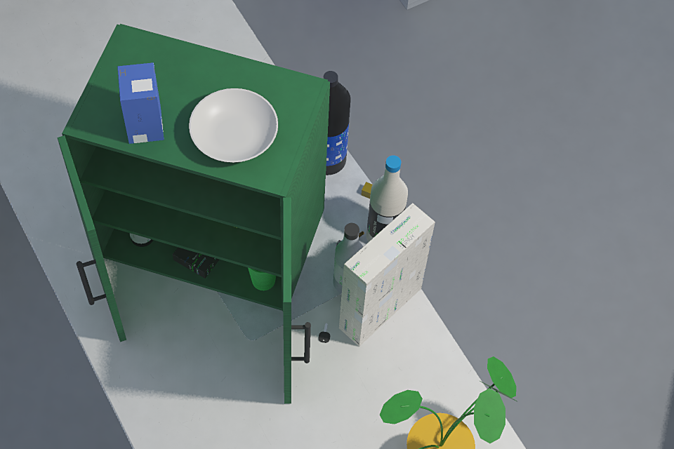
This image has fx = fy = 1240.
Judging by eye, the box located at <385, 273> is 8 feet from the camera.
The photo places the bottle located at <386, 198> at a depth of 8 feet.
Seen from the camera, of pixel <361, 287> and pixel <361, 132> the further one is pixel <361, 132>.
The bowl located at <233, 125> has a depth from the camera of 7 feet.
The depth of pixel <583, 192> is 12 feet.
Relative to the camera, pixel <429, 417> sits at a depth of 8 feet.
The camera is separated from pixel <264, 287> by 9 feet.
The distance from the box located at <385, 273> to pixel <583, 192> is 4 feet.
